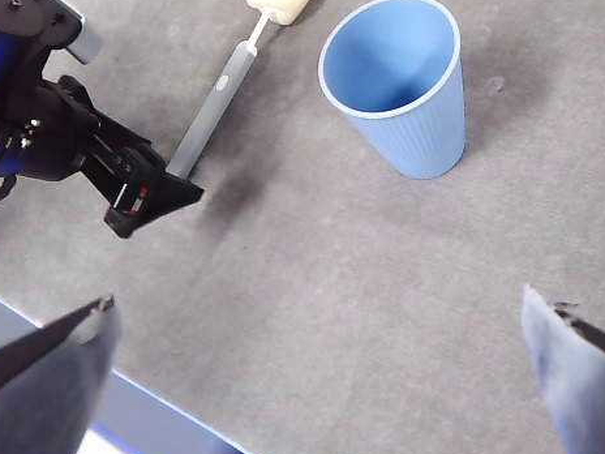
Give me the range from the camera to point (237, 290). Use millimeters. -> 433 millimeters.
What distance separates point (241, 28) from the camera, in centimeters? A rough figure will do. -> 53 centimeters.
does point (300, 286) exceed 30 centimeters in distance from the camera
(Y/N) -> Y.
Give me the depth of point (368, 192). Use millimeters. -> 420 millimeters.
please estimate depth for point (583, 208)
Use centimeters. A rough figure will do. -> 36 centimeters.
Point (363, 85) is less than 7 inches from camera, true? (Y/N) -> N.
